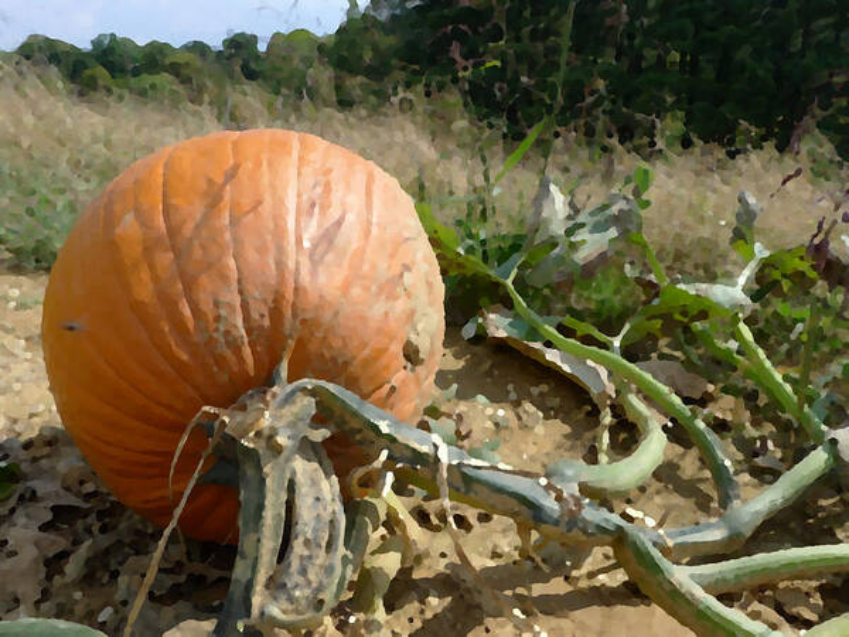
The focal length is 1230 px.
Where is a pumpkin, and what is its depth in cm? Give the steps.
Pixel: (232, 305)
Edge pixels: (57, 404), (411, 205)
Size in pixels = sqrt((411 - 57)^2 + (404 - 205)^2) = 406 px
Physical size: about 31.3 cm
Depth = focal length * physical size / size in pixels = 1230 * 31.3 / 406 = 94.8 cm
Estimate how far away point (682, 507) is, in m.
1.150
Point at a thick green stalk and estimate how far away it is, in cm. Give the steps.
Pixel: (651, 392)
Edge pixels: (495, 279), (739, 491)
Size in pixels = sqrt((739 - 495)^2 + (491 - 279)^2) = 323 px
Physical size: about 30.5 cm
Depth = focal length * physical size / size in pixels = 1230 * 30.5 / 323 = 116.1 cm
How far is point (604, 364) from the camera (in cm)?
122.7
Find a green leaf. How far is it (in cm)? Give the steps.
Pixel: (744, 225)
Edge pixels: (743, 258), (747, 193)
Size in pixels = sqrt((747 - 743)^2 + (258 - 193)^2) = 65 px
Physical size: about 7.2 cm
Depth = focal length * physical size / size in pixels = 1230 * 7.2 / 65 = 136.2 cm
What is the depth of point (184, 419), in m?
0.933
